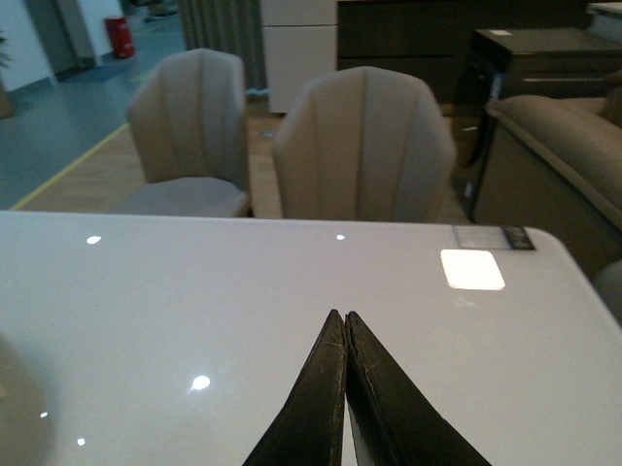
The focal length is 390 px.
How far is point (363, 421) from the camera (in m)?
0.08
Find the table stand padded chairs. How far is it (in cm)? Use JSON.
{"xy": [365, 147], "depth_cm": 99.5}
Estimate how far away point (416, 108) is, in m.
0.94
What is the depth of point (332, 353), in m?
0.08
